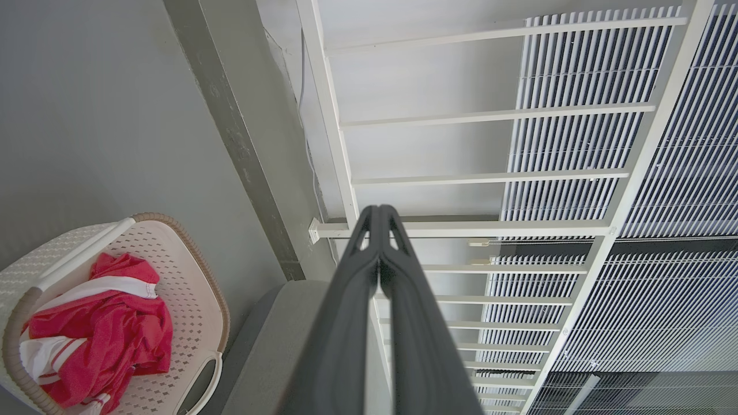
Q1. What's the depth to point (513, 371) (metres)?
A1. 1.382

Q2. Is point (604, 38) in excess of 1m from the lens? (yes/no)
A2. No.

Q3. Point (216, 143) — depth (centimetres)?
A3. 67.0

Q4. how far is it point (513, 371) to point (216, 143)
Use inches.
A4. 65.1

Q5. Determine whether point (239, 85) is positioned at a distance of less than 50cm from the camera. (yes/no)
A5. No.

